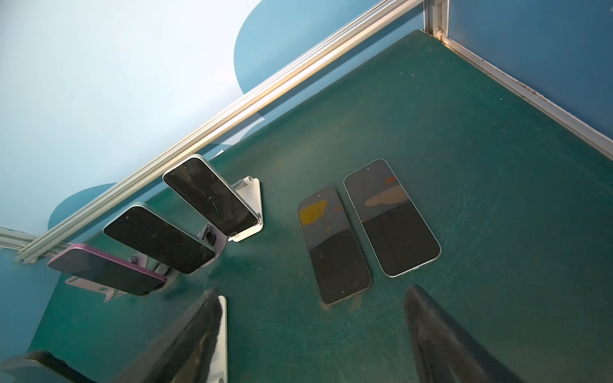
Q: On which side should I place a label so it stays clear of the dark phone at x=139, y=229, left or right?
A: Right.
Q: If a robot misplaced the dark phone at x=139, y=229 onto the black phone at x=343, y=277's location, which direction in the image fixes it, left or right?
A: Left.
